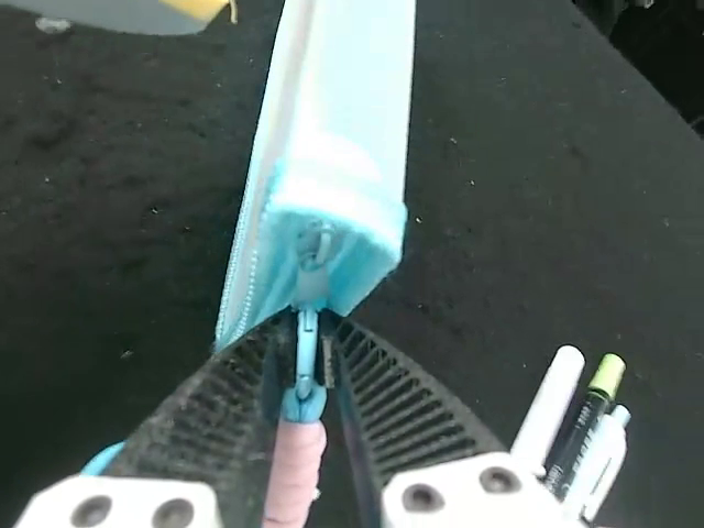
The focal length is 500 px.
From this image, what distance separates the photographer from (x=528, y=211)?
0.281 meters

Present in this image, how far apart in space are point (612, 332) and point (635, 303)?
30 millimetres

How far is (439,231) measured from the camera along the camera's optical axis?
0.252 meters

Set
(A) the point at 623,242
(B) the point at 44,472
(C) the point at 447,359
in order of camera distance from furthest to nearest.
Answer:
(A) the point at 623,242 > (C) the point at 447,359 > (B) the point at 44,472

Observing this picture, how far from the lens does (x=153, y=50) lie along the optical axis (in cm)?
23.4

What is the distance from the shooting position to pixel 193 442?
84 mm

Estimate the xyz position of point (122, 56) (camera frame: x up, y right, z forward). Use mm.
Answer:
(91, -100, 226)

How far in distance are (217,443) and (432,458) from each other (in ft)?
0.118

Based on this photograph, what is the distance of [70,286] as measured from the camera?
0.586ft

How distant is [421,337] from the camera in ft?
0.730

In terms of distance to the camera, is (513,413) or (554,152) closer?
(513,413)

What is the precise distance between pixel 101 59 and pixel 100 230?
0.277 ft

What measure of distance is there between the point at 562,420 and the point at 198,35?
0.831 feet

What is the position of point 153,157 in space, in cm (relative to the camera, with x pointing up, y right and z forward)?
(4.2, -8.1, 21.1)

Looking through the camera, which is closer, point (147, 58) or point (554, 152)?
point (147, 58)

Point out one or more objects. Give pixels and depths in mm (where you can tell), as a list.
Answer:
- zipper (244, 275)
- pens (582, 433): 229 mm

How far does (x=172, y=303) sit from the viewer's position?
0.189 meters

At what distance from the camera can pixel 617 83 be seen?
370mm
